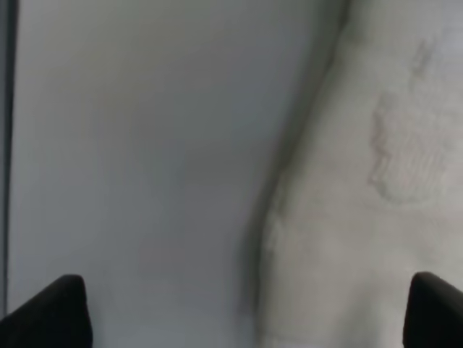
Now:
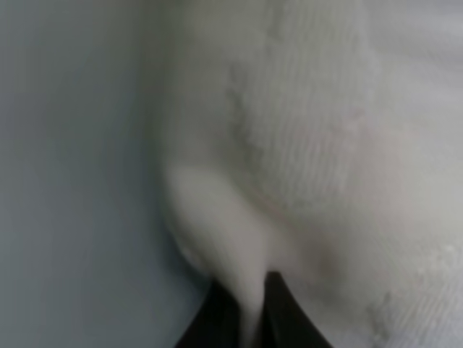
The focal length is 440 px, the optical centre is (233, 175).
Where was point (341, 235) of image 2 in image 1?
[382, 216]
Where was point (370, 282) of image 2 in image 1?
[401, 260]
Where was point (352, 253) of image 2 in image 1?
[389, 233]
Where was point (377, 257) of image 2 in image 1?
[410, 239]
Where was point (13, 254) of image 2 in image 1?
[96, 193]
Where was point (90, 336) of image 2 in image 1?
[147, 276]
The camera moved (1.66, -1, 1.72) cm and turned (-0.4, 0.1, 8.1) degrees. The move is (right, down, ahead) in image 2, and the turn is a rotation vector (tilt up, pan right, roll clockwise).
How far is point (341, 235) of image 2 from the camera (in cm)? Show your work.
Same point in image 1: (382, 216)
Lens distortion: small
With the camera's turn undone = (382, 216) rotated by (0.4, -0.1, -8.1) degrees = (385, 192)
Disparity in x = 385 − 341 = 44 px
Pixels from centre = 385 − 233 = 152 px
Depth = (focal length × move right − pixels from centre × move ahead) / disparity = (440 × 1.66 − 152 × 1.72) / 44 = (730.4 − 261.44) / 44 = 468.96 / 44 = 10.7 cm
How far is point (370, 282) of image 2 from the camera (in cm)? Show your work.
Same point in image 1: (401, 260)
Lens distortion: small
With the camera's turn undone = (401, 260) rotated by (0.4, -0.1, -8.1) degrees = (410, 232)
Disparity in y = 232 − 282 = -50 px
Pixels from centre = 232 − 175 = 57 px
Depth = (focal length × move down − pixels from centre × move ahead) / disparity = (440 × (-1) − 57 × 1.72) / (-50) = (-440 − 98.04) / (-50) = -538.04 / (-50) = 10.8 cm
